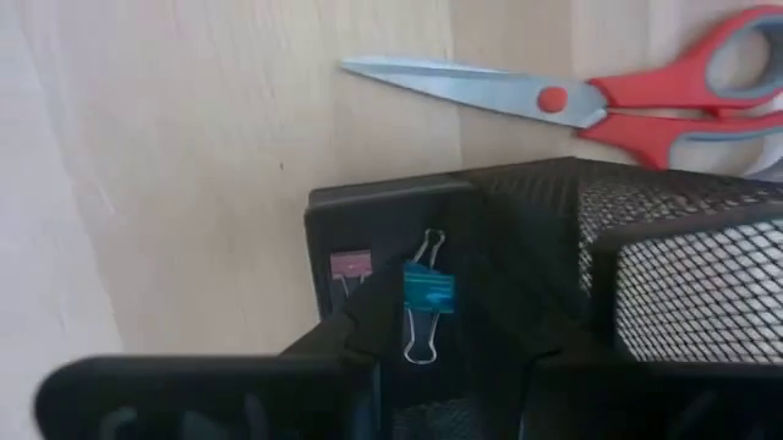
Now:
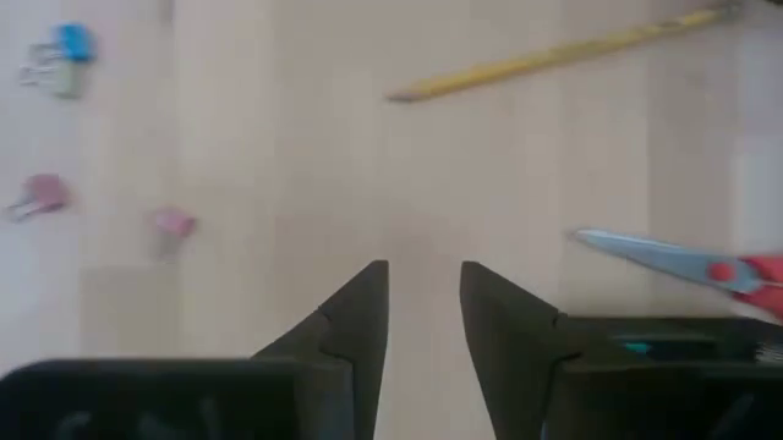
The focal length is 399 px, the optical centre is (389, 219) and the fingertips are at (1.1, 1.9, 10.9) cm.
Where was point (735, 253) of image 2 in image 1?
[578, 76]
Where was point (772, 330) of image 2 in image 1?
[610, 169]
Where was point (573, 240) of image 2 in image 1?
[342, 73]
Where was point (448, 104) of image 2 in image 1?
out of view
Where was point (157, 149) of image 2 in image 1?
out of view
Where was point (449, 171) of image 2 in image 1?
out of view
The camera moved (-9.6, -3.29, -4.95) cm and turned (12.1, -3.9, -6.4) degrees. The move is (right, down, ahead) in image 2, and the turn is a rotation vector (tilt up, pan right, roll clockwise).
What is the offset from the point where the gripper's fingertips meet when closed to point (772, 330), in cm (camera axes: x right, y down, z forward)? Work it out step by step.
Same point in image 1: (610, 169)
Lens distortion: small
With the camera's turn undone = (610, 169) rotated by (-12.1, 3.9, 6.4) degrees = (647, 281)
Disparity in x = 647 - 772 = -125 px
Pixels from centre = 647 - 389 = 258 px
Depth = (focal length * move right - pixels from centre * move ahead) / disparity = (399 * (-9.6) - 258 * (-4.95)) / (-125) = (-3830.4 - (-1277.1)) / (-125) = -2553.3 / (-125) = 20.4 cm
Right of the camera: about 19.8 cm
Down from the camera: about 5.7 cm
From the fingertips = (right, down, depth) - fingertips = (19.8, 5.7, 20.4) - (1.1, 1.9, 10.9) = (18.7, 3.8, 9.5) cm
Between the fingers? no
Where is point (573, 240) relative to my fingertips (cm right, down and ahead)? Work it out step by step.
Same point in image 1: (342, 73)
Lens distortion: small
With the camera's turn undone = (342, 73) rotated by (-12.1, 3.9, 6.4) degrees = (382, 161)
Disparity in x = 382 - 573 = -191 px
Pixels from centre = 382 - 389 = -7 px
Depth = (focal length * move right - pixels from centre * move ahead) / disparity = (399 * (-9.6) - (-7) * (-4.95)) / (-191) = (-3830.4 - 34.65) / (-191) = -3865.05 / (-191) = 20.2 cm
Right of the camera = (x - centre x) * depth / focal length = (573 - 389) * 20.2 / 399 = 9.3 cm
Down from the camera = (y - centre y) * depth / focal length = (240 - 219) * 20.2 / 399 = 1.1 cm
From the fingertips = (right, down, depth) - fingertips = (9.3, 1.1, 20.2) - (1.1, 1.9, 10.9) = (8.2, -0.8, 9.3) cm
Between the fingers? no
